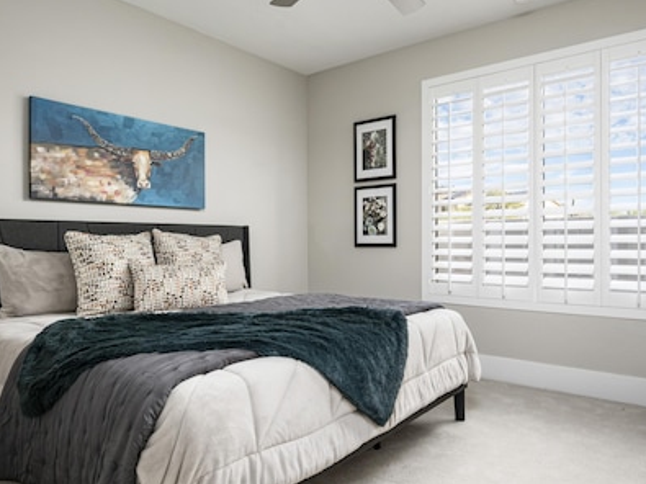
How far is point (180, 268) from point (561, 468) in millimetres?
2256

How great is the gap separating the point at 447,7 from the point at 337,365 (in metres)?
2.79

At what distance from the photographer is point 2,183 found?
9.95ft

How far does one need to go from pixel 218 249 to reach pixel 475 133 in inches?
83.4

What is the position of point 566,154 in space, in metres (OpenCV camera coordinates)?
(1.68, -0.60, 3.37)

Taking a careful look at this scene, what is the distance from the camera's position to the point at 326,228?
4.87 meters

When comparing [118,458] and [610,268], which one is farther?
[610,268]

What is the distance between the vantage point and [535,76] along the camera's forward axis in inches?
139

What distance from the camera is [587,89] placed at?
10.8 ft

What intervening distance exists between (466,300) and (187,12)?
118 inches

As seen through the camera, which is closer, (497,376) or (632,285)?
(632,285)

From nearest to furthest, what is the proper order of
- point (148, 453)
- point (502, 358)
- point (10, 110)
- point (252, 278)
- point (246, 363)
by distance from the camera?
point (148, 453) → point (246, 363) → point (10, 110) → point (502, 358) → point (252, 278)

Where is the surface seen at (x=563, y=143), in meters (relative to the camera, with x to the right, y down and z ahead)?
(1.66, -0.68, 3.39)

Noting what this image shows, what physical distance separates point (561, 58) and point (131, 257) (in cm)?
311

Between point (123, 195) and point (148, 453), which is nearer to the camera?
point (148, 453)

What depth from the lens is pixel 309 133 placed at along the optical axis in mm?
5004

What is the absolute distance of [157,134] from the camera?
3.73 meters

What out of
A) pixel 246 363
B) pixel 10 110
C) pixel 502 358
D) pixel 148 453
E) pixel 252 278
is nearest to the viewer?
pixel 148 453

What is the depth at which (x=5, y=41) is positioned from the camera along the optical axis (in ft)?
9.87

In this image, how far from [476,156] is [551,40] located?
95 cm

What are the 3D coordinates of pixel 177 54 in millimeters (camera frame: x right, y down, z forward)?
(-1095, -1420, 3879)

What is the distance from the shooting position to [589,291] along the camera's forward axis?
332 cm

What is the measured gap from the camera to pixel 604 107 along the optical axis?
10.6 ft
